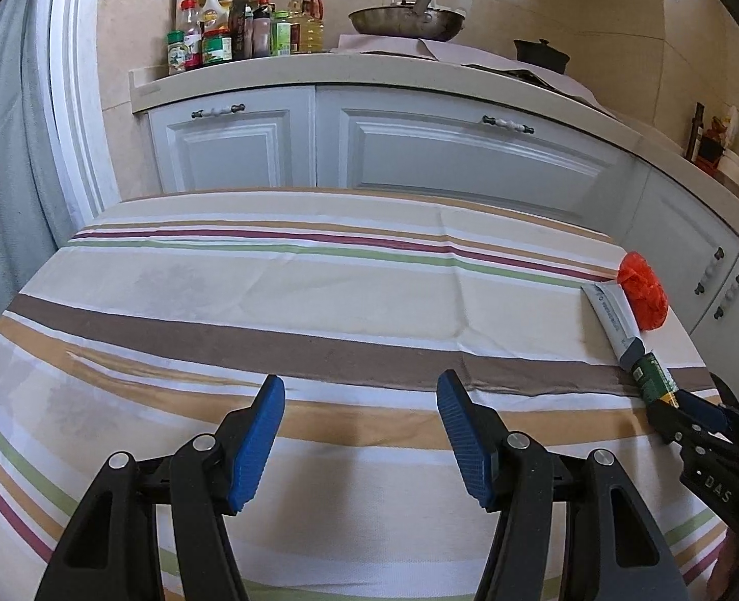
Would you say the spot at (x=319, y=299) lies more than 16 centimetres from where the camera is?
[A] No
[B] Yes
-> [B]
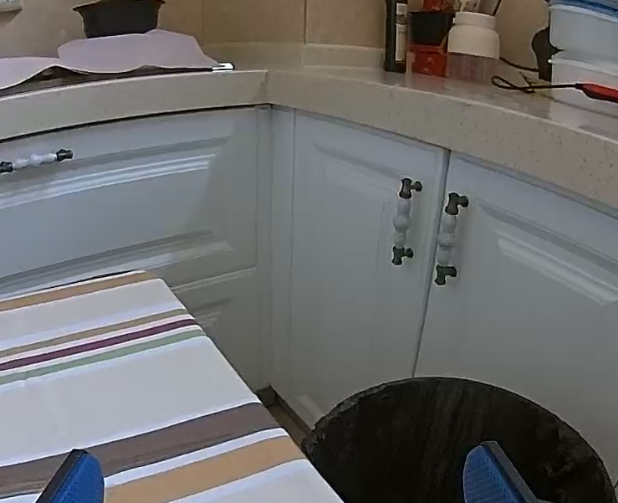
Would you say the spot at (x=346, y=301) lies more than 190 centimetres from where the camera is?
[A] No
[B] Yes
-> [A]
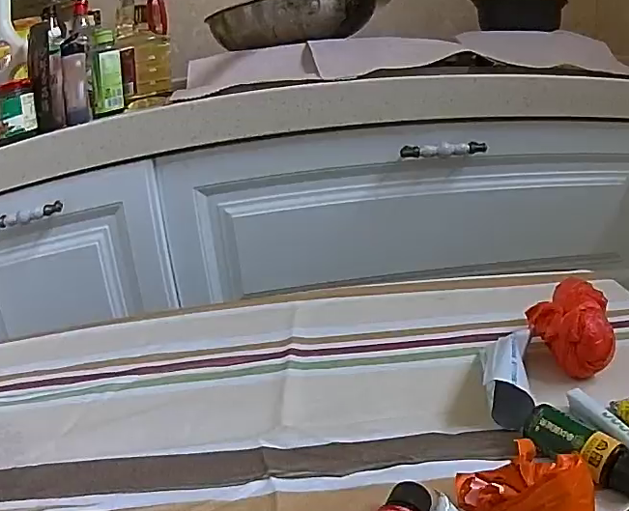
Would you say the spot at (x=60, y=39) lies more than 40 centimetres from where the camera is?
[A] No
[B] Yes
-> [B]
